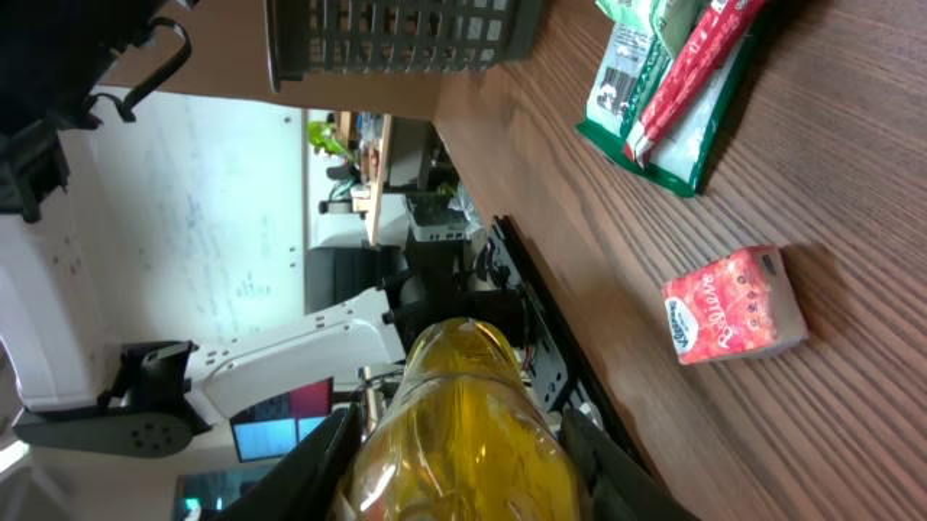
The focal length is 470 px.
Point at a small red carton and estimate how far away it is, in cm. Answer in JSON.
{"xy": [732, 306], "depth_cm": 25.9}
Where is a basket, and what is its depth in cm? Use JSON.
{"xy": [339, 36], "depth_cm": 44.8}
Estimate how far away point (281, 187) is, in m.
2.721
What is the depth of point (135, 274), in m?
2.894
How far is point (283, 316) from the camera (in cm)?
326.4
